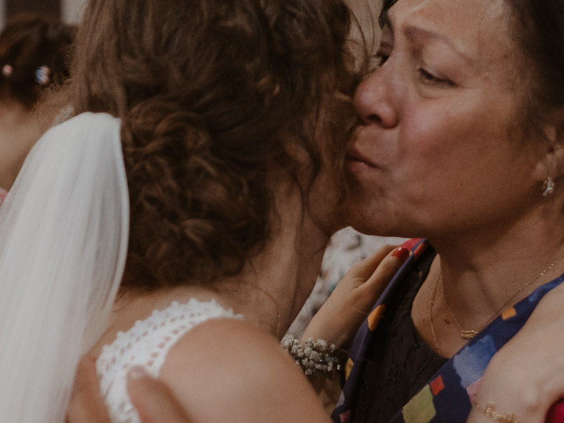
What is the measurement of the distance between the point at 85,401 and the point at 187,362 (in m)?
0.13

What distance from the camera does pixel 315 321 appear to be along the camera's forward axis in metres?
2.00

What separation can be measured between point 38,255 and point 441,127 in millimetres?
524

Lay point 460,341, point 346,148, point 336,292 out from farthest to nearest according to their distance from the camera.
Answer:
point 336,292, point 460,341, point 346,148

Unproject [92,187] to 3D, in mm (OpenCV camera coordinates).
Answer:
(-207, -25, 1264)

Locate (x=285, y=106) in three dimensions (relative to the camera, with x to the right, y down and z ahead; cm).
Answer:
(1, -12, 130)

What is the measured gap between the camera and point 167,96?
1.26 meters

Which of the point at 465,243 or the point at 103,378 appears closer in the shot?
the point at 103,378

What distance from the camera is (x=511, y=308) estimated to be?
1.52 m

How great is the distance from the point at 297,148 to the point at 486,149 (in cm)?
28

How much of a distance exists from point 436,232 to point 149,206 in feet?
1.44

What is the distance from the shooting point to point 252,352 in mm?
1173

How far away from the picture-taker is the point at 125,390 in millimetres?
1222

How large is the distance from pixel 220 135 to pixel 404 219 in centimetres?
33

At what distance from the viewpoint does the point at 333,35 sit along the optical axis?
137 cm

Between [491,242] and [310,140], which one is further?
[491,242]

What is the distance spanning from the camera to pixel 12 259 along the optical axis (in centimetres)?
134

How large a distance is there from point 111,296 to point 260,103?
277mm

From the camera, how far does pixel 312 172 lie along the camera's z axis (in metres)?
1.36

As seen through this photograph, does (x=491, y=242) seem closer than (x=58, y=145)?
No

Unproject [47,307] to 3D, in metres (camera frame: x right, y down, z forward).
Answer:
(-0.26, 0.11, 1.29)

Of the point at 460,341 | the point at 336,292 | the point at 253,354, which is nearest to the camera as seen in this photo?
the point at 253,354

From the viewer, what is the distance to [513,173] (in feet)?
4.90
